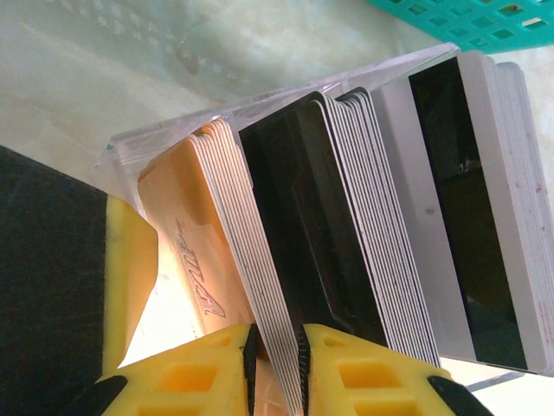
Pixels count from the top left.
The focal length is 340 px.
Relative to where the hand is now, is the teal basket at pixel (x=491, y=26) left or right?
Looks like right.
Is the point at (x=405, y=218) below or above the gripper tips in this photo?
In the photo, the point at (x=405, y=218) is above the gripper tips.
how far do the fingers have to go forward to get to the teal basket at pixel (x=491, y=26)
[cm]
8.1 cm more.
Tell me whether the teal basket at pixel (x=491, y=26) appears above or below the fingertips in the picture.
The teal basket at pixel (x=491, y=26) appears above the fingertips in the picture.
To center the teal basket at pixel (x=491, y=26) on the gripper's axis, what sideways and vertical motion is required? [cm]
Go 8.4 cm to the right and 8.0 cm up.
